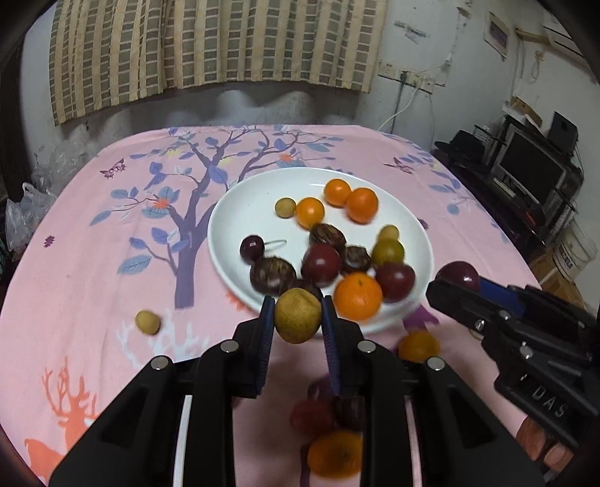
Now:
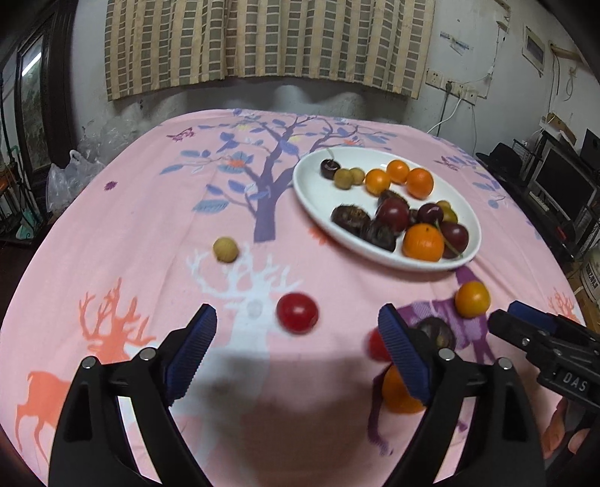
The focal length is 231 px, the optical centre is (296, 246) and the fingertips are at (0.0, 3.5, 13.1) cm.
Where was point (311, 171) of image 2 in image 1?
[229, 213]
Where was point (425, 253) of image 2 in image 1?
[357, 311]
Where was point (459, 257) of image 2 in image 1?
[404, 303]
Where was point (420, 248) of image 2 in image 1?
[352, 306]
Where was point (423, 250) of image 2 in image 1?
[356, 308]
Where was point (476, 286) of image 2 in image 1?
[422, 339]
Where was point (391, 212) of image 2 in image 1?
[318, 263]
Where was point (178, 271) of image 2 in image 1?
[111, 346]
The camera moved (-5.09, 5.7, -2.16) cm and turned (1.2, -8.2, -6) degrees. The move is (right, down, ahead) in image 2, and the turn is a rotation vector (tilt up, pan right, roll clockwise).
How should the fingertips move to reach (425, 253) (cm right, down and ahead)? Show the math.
In image 1: (357, 311)
Lens distortion: large, but it mostly cancels out here
With the camera's turn undone = (357, 311) rotated by (-1.2, 8.2, 6) degrees = (387, 328)
Parallax in y = 328 - 253 = 75 px
Pixels from centre = 328 - 246 = 82 px
Depth = (focal length × move down - pixels from centre × move ahead) / parallax = (231 × 5.7 - 82 × (-2.16)) / 75 = (1316.7 - (-177.12)) / 75 = 1493.82 / 75 = 19.9 cm
Right of the camera ≈ 12.4 cm
Down from the camera ≈ 0.7 cm
From the fingertips = (right, down, depth) - fingertips = (12.4, 0.7, 19.9) - (0.0, 3.5, 13.1) = (12.4, -2.8, 6.8) cm
Is that point where the fingertips would close? no
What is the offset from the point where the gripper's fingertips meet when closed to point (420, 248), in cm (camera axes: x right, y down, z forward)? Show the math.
In image 1: (352, 306)
Lens distortion: large, but it mostly cancels out here
With the camera's turn undone = (352, 306) rotated by (-1.2, 8.2, 6) degrees = (382, 322)
Parallax in y = 322 - 248 = 74 px
Pixels from centre = 322 - 246 = 76 px
Depth = (focal length × move down - pixels from centre × move ahead) / parallax = (231 × 5.7 - 76 × (-2.16)) / 74 = (1316.7 - (-164.16)) / 74 = 1480.86 / 74 = 20.0 cm
Right of the camera ≈ 11.9 cm
Down from the camera ≈ 0.1 cm
From the fingertips = (right, down, depth) - fingertips = (11.9, 0.1, 20.0) - (0.0, 3.5, 13.1) = (11.9, -3.4, 6.9) cm
Is that point where the fingertips would close? no
